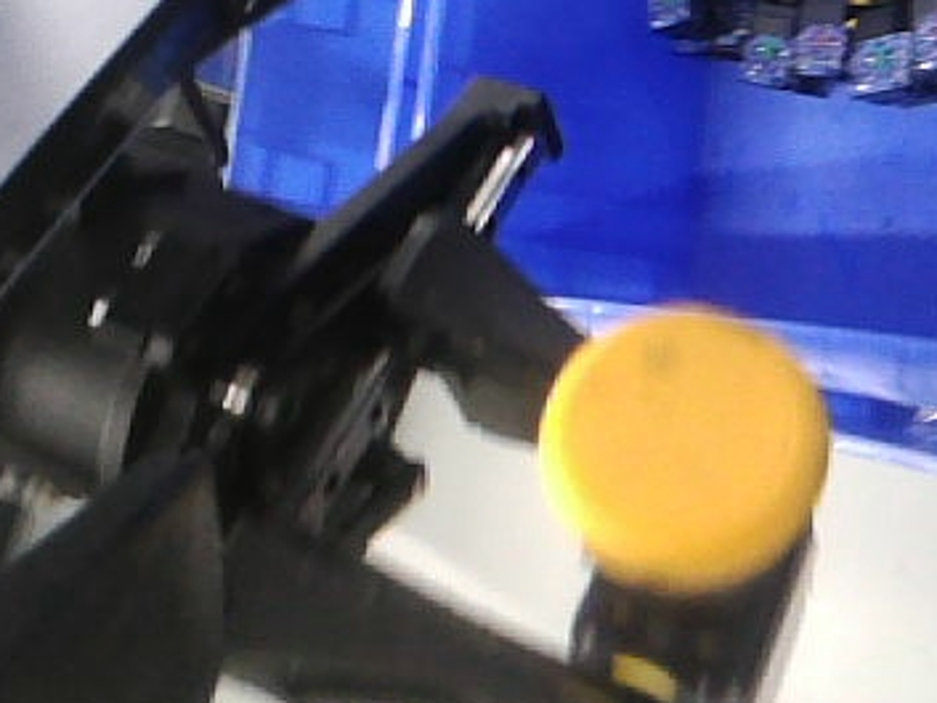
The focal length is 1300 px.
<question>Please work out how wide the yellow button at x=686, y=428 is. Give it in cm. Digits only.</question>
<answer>3.8</answer>
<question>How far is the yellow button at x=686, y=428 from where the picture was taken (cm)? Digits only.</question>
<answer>17.2</answer>
